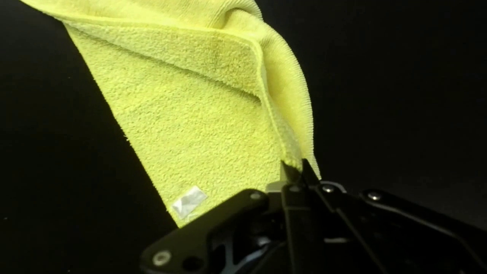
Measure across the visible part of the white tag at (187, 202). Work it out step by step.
Real size ≈ 3.5 cm
Endpoints: (176, 213), (201, 190)
Size in the image = sqrt((201 - 176)^2 + (213 - 190)^2) = 34 px
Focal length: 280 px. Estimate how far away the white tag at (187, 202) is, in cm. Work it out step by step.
Distance = focal length * real size / size in the image = 280 * 3.5 / 34 = 28.8 cm
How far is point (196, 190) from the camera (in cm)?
28.4
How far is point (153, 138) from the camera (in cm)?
27.5
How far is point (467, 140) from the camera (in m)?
0.273
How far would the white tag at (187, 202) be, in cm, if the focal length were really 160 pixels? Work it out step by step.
Distance = focal length * real size / size in the image = 160 * 3.5 / 34 = 16.5 cm
